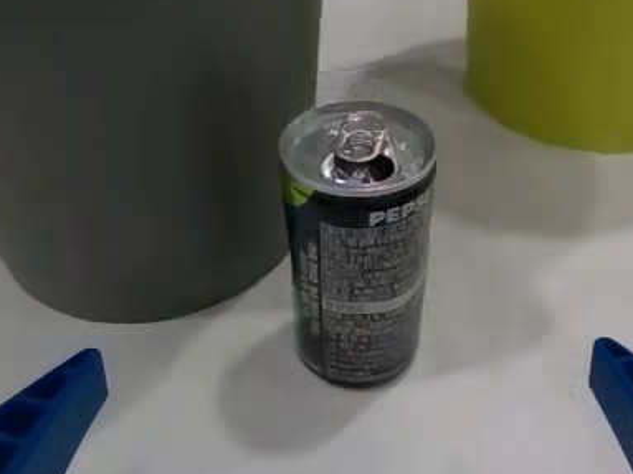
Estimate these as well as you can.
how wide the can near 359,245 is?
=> ~48 millimetres
